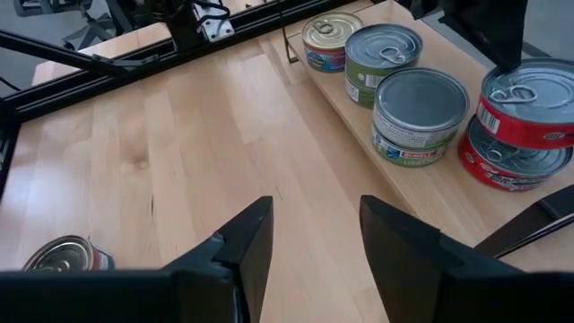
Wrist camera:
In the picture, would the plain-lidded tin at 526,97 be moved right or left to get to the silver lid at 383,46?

left

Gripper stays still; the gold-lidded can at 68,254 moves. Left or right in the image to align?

right

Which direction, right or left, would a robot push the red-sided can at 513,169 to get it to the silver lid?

left

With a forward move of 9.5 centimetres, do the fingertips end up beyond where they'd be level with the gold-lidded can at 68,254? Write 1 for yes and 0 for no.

0

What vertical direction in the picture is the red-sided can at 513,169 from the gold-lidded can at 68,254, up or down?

up

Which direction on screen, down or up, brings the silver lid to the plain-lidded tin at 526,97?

down

